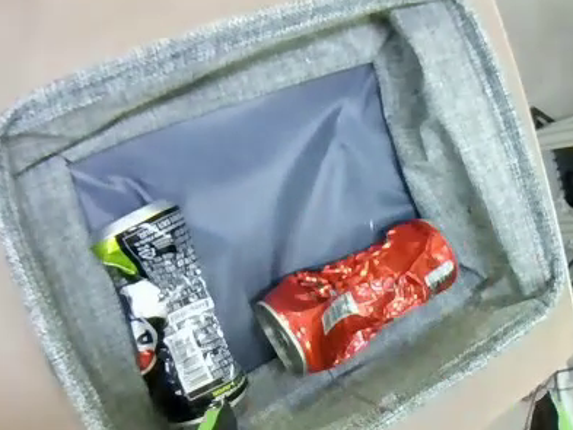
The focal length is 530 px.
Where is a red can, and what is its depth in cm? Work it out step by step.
Location: (357, 295)
Opposite edges: (272, 343), (450, 246)
Apparent span = √((450 - 272)² + (343 - 246)²) = 203 px
Actual span ≈ 12.6 cm
Distance = focal length × actual span / apparent span = 530 × 12.6 / 203 = 32.9 cm
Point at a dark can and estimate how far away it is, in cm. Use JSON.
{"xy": [174, 312], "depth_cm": 25.8}
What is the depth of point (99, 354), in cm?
27.0
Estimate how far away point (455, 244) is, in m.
0.375
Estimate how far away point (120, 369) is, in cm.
27.6
